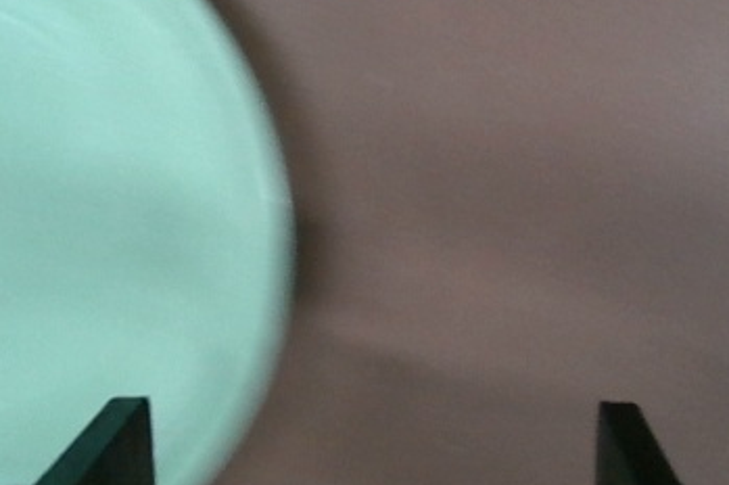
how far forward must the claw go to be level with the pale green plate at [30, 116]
5.5 cm.
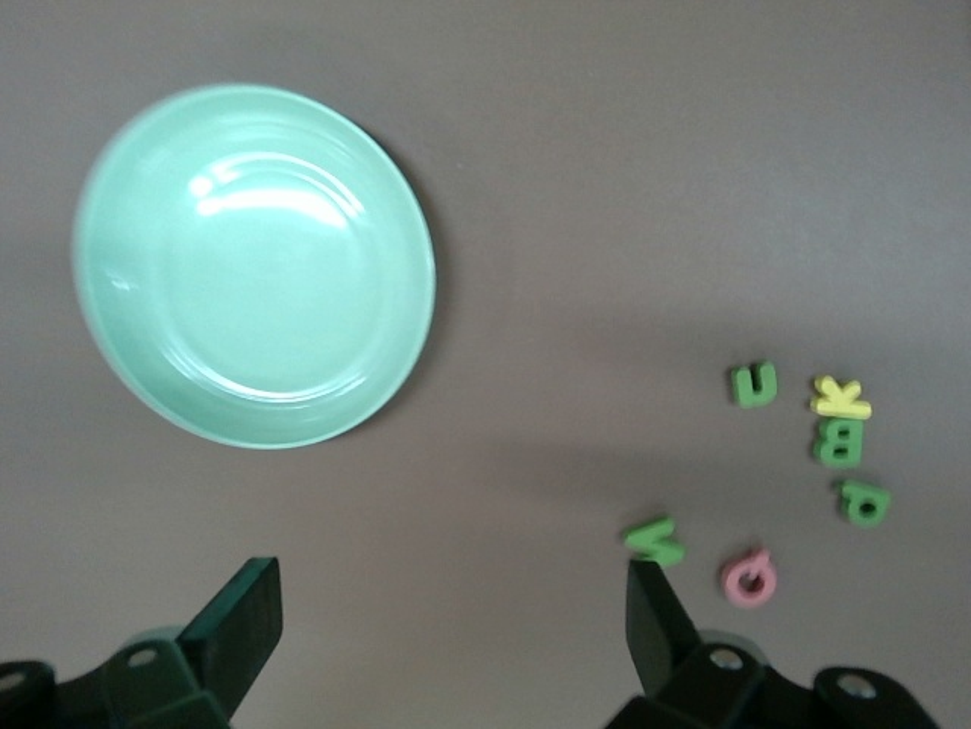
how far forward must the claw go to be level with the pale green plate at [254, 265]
18.9 cm.
